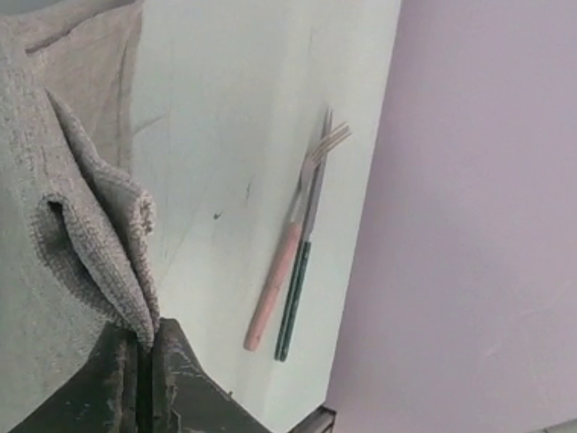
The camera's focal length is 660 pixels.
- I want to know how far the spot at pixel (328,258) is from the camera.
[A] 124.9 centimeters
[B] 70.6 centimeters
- [B]
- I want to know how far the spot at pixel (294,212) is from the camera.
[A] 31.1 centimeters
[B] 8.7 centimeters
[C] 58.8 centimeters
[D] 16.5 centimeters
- [C]
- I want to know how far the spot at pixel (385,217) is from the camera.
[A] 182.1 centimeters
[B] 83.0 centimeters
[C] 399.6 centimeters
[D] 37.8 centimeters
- [B]
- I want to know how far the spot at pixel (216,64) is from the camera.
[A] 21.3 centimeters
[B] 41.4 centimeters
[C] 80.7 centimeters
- [B]
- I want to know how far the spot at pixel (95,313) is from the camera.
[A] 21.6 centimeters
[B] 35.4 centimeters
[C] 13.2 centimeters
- [C]
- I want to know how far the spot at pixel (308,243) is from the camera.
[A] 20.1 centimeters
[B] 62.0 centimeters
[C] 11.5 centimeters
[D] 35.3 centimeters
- [B]
